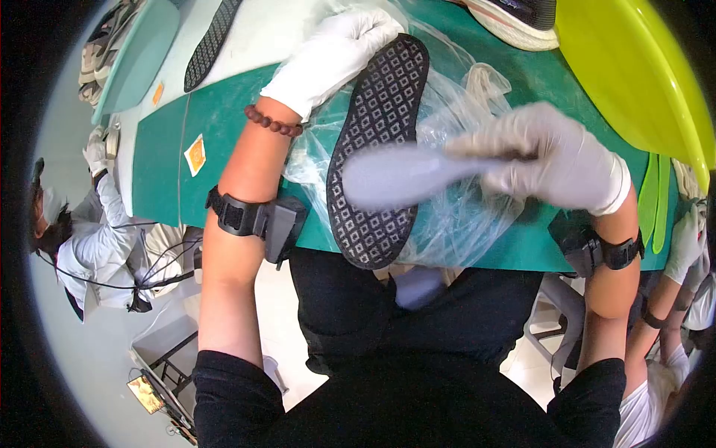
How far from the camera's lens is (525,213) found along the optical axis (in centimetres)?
20.2

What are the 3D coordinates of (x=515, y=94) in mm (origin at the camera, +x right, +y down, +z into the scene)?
(148, -135, 183)

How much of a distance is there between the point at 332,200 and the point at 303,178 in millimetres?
43

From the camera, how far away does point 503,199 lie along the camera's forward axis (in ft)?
0.673

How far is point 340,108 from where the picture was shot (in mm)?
217

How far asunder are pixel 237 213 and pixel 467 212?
22.3 cm

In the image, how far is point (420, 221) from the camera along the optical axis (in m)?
0.221

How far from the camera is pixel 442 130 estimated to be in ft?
0.663

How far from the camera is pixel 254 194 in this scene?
194 millimetres

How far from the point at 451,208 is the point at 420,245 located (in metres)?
0.048

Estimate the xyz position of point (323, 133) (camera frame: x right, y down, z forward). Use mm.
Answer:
(-55, -91, 221)

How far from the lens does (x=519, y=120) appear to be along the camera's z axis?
4.76 inches

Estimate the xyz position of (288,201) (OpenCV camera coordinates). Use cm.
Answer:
(-8.4, -1.9, 20.6)

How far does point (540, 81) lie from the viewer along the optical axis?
0.174 metres

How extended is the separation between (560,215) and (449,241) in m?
0.140

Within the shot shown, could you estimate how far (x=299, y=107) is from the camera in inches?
6.67
